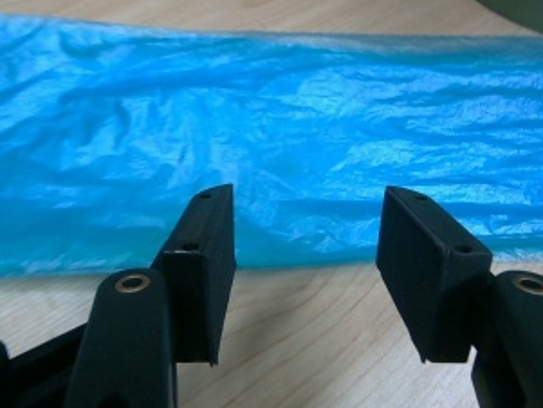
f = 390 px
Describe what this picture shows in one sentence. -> Two black gripper jaws are held open in front of a long strip of crinkled, shiny blue plastic lying on a light wood-grain surface, with a bit of a dark green object at the top right corner.
What distance is pixel x=524, y=78 from the camera at in mm? No need to be exact. Format: JSON -> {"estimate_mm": 197}
Depth check: is pixel x=361, y=298 in front of pixel x=404, y=141 from the camera's point of view? Format: JSON -> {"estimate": true}
Depth-wise, which is further back, pixel x=401, y=376 or the bag at x=278, y=132? Format: JSON -> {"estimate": "bag at x=278, y=132"}
Does the camera see pixel x=150, y=56 at a greater distance than pixel x=183, y=340? Format: JSON -> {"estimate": true}
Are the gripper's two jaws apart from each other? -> Yes, there is an open gap between the two jaws.
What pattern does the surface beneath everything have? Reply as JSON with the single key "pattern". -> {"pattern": "wood grain"}
